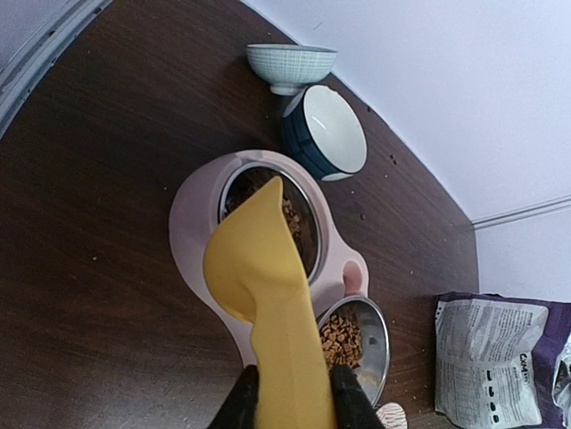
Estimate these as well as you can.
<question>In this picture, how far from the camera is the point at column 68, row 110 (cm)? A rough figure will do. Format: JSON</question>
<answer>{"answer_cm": 19}</answer>
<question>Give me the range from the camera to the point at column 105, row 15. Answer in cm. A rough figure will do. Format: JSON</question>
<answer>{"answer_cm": 22}</answer>
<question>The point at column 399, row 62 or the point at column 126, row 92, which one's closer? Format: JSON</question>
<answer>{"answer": "point at column 126, row 92"}</answer>
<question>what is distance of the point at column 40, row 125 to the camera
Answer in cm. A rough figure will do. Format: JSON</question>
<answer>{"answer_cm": 17}</answer>
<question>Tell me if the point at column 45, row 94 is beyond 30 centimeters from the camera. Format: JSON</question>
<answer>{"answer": false}</answer>
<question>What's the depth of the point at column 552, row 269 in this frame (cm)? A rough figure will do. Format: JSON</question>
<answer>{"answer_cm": 70}</answer>
